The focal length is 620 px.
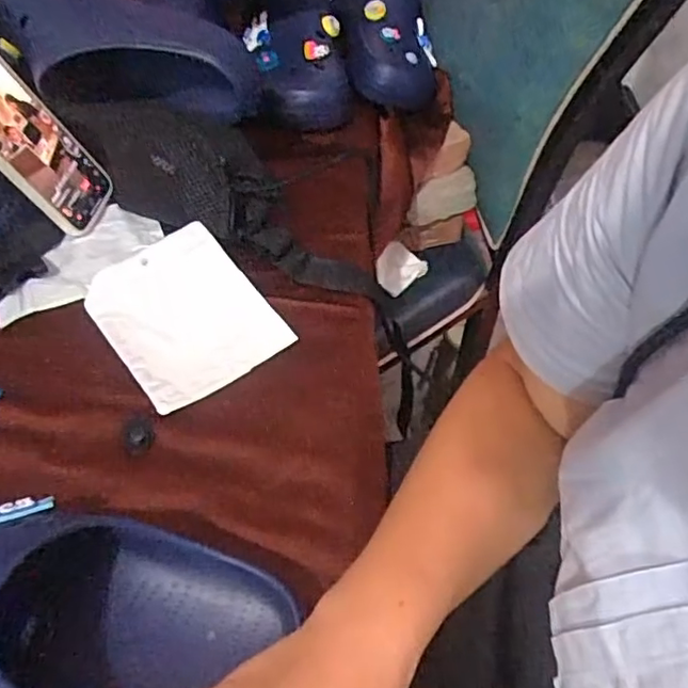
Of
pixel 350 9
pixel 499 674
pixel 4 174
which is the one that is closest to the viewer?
pixel 499 674

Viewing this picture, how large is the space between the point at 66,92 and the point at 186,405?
0.30 meters

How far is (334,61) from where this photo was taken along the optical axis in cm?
66.3

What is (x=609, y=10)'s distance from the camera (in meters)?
0.51

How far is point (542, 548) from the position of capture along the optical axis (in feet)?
1.25

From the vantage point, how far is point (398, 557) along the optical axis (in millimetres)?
315

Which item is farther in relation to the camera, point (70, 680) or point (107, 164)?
point (107, 164)

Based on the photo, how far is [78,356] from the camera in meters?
0.47

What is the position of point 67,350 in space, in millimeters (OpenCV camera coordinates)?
(-212, 5, 470)

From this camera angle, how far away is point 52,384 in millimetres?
454

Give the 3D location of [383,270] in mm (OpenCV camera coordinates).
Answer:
(48, -90, 751)

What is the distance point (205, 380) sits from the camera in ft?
1.52

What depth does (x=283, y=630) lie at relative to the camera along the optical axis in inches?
13.24

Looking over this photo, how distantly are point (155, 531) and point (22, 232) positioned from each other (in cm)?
31.7

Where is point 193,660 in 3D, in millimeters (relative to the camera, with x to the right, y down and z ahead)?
(-81, 169, 339)

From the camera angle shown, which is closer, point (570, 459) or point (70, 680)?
point (570, 459)

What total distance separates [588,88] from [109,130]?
0.45 metres

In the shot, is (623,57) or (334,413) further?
(623,57)

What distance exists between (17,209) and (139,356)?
0.574 ft

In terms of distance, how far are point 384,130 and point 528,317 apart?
435mm

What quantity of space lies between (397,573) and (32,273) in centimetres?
38.7

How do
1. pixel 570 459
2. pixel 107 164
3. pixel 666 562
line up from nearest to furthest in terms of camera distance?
1. pixel 666 562
2. pixel 570 459
3. pixel 107 164

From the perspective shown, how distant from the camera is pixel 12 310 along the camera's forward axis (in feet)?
1.60
